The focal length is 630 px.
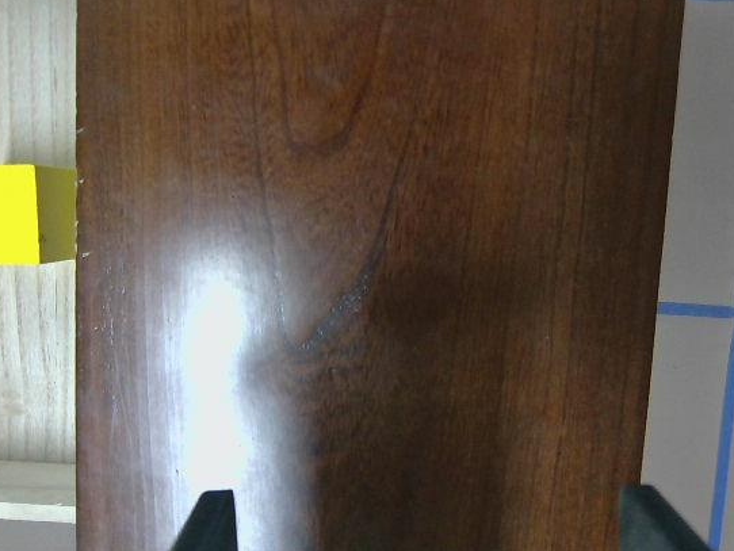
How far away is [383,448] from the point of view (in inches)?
11.23

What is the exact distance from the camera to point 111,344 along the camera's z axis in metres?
0.282

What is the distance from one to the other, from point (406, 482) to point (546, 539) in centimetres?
7.0

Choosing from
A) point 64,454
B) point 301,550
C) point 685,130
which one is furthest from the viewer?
point 685,130

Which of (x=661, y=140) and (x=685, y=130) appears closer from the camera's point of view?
(x=661, y=140)

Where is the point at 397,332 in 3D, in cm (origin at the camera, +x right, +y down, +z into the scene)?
(1.4, 2.5, 28.0)

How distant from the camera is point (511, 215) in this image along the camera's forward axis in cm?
27.3

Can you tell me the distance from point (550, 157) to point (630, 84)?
0.149ft

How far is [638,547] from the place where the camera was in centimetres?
13.4

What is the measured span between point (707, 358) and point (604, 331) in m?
0.275

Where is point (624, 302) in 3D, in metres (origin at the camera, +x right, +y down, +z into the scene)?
(0.114, 0.012, 0.276)

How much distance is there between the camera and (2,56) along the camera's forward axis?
35.7cm

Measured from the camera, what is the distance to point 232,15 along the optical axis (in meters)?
0.268

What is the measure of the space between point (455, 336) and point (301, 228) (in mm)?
84

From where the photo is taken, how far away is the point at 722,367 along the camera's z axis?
49.5cm

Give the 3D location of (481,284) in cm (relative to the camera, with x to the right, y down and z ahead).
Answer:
(5.1, 0.4, 27.7)

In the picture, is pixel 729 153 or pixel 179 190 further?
pixel 729 153

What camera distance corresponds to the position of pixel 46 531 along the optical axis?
0.518 meters

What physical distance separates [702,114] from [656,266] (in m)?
0.266

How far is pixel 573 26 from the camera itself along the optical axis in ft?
0.869

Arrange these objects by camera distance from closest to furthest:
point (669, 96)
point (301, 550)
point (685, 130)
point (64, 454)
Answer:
1. point (669, 96)
2. point (301, 550)
3. point (64, 454)
4. point (685, 130)

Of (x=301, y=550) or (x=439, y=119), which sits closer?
(x=439, y=119)

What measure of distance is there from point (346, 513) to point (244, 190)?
0.154m
